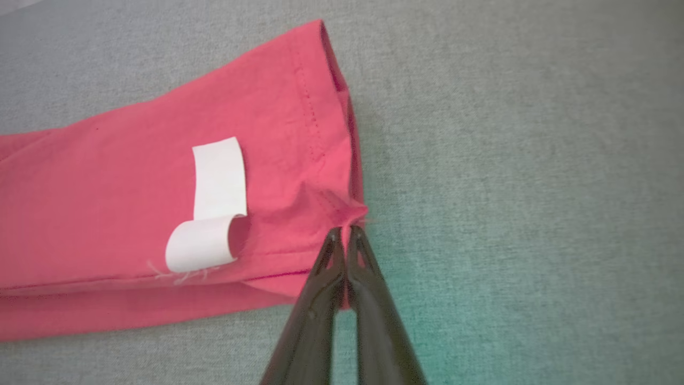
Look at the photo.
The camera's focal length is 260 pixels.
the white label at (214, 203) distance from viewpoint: 13.1 centimetres.
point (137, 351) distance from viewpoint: 13.3 centimetres.
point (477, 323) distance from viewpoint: 11.9 centimetres.
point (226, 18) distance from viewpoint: 18.0 centimetres.
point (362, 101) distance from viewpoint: 15.1 centimetres.
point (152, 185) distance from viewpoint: 14.0 centimetres.
